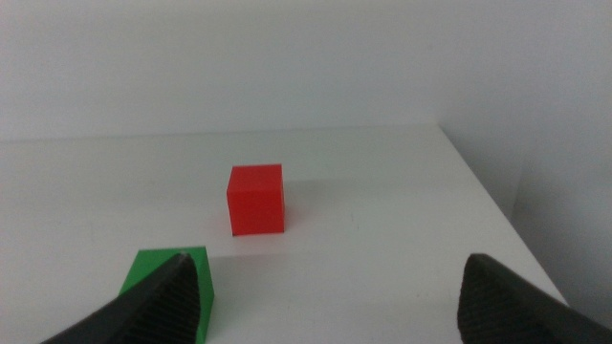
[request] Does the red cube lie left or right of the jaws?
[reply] left
